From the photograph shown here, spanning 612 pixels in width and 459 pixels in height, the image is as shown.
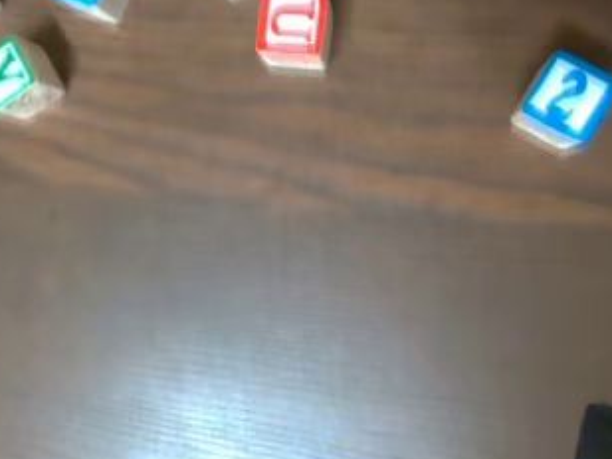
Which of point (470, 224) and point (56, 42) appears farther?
point (56, 42)

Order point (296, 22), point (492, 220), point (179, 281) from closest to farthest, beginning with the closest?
point (296, 22) < point (492, 220) < point (179, 281)

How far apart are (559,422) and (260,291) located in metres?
0.15

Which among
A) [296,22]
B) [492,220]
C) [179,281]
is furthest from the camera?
[179,281]

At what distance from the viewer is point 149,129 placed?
0.33 metres

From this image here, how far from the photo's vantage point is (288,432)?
0.33 meters

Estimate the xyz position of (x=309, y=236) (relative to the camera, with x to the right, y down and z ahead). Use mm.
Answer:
(1, 4, 324)

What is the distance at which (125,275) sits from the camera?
337 millimetres

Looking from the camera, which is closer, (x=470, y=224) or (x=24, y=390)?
(x=470, y=224)

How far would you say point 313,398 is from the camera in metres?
0.33

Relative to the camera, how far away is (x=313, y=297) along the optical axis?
324mm

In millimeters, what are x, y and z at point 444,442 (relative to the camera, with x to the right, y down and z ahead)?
(66, 103, 317)

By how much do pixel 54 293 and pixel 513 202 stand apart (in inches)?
9.55

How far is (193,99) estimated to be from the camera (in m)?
0.33

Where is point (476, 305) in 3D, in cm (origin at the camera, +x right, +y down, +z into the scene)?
(8.0, 3.6, 31.4)

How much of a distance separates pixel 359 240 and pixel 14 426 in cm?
22.0

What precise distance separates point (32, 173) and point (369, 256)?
188 millimetres

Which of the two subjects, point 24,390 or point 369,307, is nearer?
point 369,307

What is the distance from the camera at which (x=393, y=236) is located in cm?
31.8

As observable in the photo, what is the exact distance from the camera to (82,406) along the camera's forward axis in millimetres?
342

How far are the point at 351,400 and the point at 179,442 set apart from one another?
9.5 cm

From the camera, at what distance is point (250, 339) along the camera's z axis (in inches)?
12.94

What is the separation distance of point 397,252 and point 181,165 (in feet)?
0.39
